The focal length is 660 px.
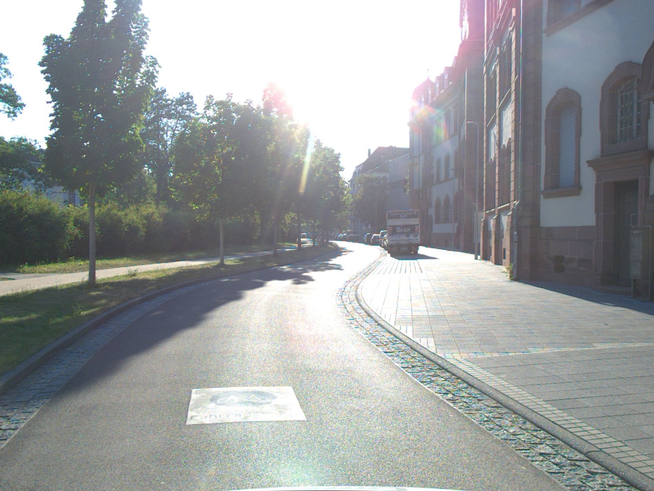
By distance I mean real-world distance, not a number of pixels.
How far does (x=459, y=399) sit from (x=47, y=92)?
43.2 feet

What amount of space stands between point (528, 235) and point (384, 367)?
500 inches

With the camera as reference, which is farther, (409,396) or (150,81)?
(150,81)

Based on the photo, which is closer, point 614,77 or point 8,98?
point 614,77

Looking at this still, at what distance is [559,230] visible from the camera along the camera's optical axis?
59.4 feet

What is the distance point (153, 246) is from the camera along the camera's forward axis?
35530 millimetres

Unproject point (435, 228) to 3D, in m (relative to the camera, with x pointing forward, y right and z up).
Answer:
(73.88, 12.19, 1.82)

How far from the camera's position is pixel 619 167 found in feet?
50.5

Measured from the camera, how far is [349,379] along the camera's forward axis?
696cm

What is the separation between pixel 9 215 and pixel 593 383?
70.3ft

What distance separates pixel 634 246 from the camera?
1397 centimetres

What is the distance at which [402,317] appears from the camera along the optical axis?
11830 millimetres

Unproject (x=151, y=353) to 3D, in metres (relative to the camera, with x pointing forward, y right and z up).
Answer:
(8.25, -2.20, -1.29)

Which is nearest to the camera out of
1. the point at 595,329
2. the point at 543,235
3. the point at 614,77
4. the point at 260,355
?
the point at 260,355

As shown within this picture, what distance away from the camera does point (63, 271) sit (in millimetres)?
22362

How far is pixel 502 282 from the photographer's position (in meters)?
18.2

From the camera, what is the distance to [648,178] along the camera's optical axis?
47.3 ft

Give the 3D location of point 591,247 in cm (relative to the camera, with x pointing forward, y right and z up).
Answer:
(1660, 662, -4)

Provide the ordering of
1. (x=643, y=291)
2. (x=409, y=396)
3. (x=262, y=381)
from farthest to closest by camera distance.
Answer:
(x=643, y=291)
(x=262, y=381)
(x=409, y=396)

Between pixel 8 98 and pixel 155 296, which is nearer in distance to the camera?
pixel 155 296

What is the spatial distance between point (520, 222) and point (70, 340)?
14.1m

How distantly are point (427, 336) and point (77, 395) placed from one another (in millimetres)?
5234

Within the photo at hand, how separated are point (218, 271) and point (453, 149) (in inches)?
1859
